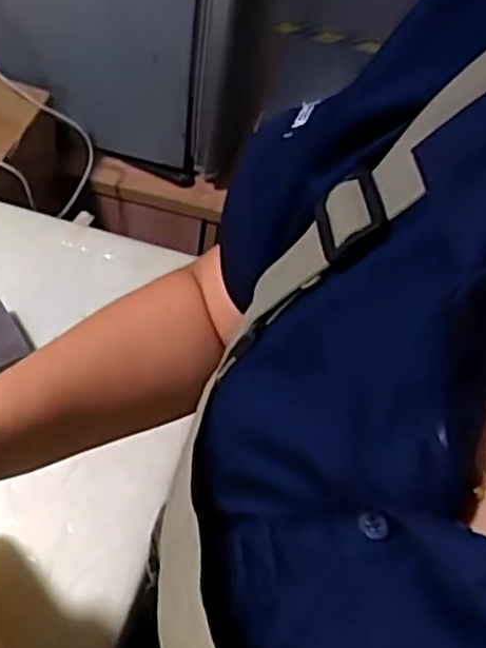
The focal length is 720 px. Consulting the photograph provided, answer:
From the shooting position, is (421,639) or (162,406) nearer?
(421,639)

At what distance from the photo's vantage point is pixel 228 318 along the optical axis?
1.294ft

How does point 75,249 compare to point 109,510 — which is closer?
point 109,510

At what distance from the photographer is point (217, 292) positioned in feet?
1.30

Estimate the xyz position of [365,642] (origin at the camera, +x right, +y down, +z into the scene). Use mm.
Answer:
(36, 97, 227)

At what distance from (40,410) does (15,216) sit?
0.47 meters

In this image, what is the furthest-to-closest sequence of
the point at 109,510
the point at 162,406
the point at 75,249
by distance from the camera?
the point at 75,249, the point at 109,510, the point at 162,406

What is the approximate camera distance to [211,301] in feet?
1.32

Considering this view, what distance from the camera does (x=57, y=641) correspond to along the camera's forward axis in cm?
52.2

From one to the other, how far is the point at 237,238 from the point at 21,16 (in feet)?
2.21

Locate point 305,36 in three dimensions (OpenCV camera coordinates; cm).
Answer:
(15.5, -78.0, 204.6)

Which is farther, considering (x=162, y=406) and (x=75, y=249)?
(x=75, y=249)

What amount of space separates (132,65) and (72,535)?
2.233 feet

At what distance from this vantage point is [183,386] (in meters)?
0.39

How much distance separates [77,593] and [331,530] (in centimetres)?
37.0

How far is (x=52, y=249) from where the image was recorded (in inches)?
28.64

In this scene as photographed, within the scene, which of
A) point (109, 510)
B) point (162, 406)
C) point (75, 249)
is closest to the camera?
point (162, 406)

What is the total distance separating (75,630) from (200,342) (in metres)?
0.28

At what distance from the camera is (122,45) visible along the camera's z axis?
0.99m

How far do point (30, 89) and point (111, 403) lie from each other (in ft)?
1.92

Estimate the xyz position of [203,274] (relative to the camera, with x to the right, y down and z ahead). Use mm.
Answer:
(-24, -28, 415)

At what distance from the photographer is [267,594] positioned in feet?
0.82

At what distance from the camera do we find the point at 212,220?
3.281ft
